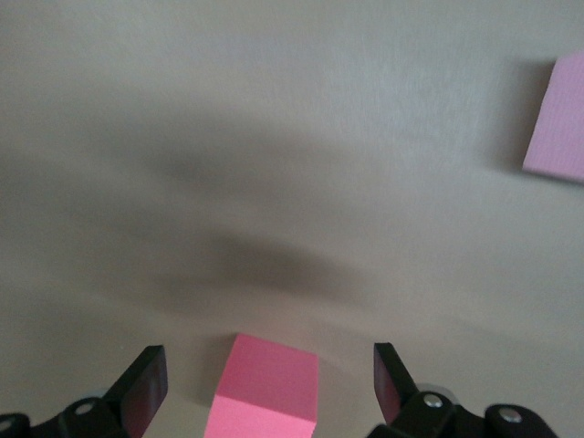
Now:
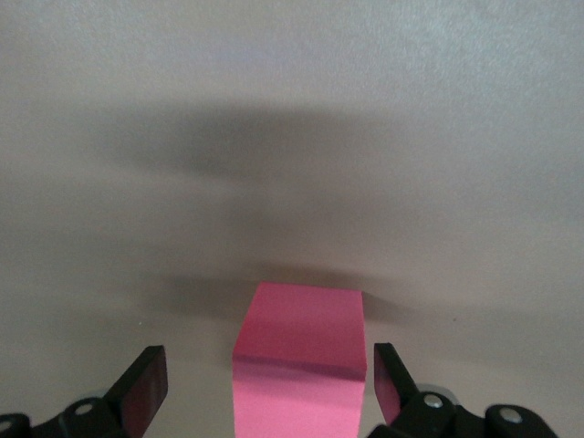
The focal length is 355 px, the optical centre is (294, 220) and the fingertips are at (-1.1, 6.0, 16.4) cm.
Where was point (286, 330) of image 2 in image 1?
[258, 380]
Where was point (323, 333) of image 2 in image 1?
[286, 388]
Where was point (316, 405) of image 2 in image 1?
out of view
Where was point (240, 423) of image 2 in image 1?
out of view
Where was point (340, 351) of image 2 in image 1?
[300, 403]
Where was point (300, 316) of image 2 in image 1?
[269, 370]
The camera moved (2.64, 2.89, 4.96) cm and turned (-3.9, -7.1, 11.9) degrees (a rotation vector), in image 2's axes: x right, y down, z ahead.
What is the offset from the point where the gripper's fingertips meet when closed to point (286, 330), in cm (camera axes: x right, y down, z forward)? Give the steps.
Same point in image 1: (258, 380)
Lens distortion: small
Corrected for the turn = (258, 380) rotated by (3.9, 7.1, -11.9) degrees = (333, 351)
Disparity in x = 333 - 286 = 47 px
Pixels from centre = 333 - 294 = 39 px
Depth = (focal length * move right - pixels from centre * move ahead) / disparity = (355 * 2.64 - 39 * 4.96) / 47 = (937.2 - 193.44) / 47 = 743.76 / 47 = 15.8 cm
Right of the camera = (x - centre x) * depth / focal length = (286 - 294) * 15.8 / 355 = -0.4 cm
Down from the camera = (y - centre y) * depth / focal length = (330 - 220) * 15.8 / 355 = 4.9 cm
From the fingertips = (right, down, depth) - fingertips = (-0.4, 4.9, 15.8) - (-1.1, 6.0, 16.4) = (0.7, -1.1, -0.6) cm
Would the fingertips close on that exact spot? maybe
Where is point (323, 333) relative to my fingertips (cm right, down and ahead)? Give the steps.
Same point in image 1: (286, 388)
Lens distortion: small
Corrected for the turn = (286, 388) rotated by (3.9, 7.1, -11.9) degrees = (361, 355)
Disparity in x = 361 - 323 = 38 px
Pixels from centre = 361 - 294 = 67 px
Depth = (focal length * move right - pixels from centre * move ahead) / disparity = (355 * 2.64 - 67 * 4.96) / 38 = (937.2 - 332.32) / 38 = 604.88 / 38 = 15.9 cm
Right of the camera = (x - centre x) * depth / focal length = (323 - 294) * 15.9 / 355 = 1.3 cm
Down from the camera = (y - centre y) * depth / focal length = (333 - 220) * 15.9 / 355 = 5.1 cm
From the fingertips = (right, down, depth) - fingertips = (1.3, 5.1, 15.9) - (-1.1, 6.0, 16.4) = (2.4, -0.9, -0.5) cm
Would the fingertips close on that exact spot? maybe
